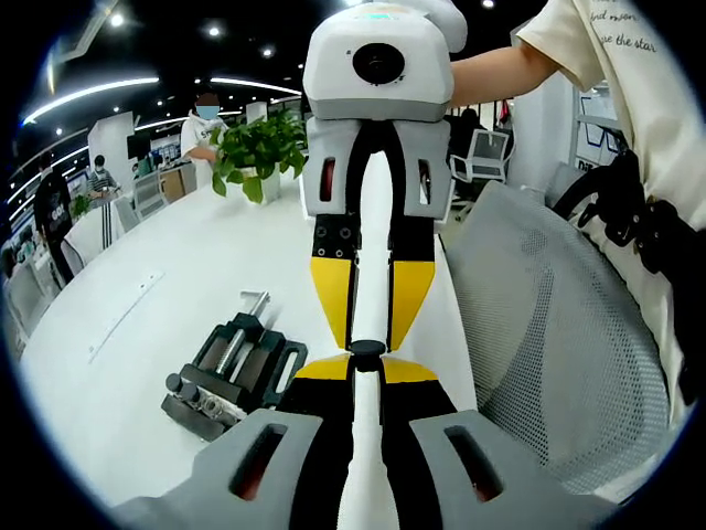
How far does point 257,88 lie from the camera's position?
4.16 meters

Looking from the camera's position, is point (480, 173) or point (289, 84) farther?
point (289, 84)

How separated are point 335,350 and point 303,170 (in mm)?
202

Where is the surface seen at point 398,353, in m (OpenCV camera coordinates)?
(0.042, 0.109, 0.244)

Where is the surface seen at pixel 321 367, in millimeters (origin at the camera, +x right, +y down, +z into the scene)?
(-17, 48, 93)

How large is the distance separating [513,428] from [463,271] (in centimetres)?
26.0

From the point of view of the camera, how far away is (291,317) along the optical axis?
296 mm

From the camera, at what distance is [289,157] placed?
66.0cm

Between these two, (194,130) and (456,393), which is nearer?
(456,393)

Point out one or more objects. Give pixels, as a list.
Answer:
- grey mesh chair (553, 330)

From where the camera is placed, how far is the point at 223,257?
42.8 centimetres

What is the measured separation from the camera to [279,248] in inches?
17.73

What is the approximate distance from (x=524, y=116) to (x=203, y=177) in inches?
109.59

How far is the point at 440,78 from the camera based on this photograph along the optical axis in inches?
3.29

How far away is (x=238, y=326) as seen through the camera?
0.744ft

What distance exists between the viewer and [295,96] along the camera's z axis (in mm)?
4710

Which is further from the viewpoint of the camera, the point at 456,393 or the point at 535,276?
the point at 535,276

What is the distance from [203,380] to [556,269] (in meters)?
0.39
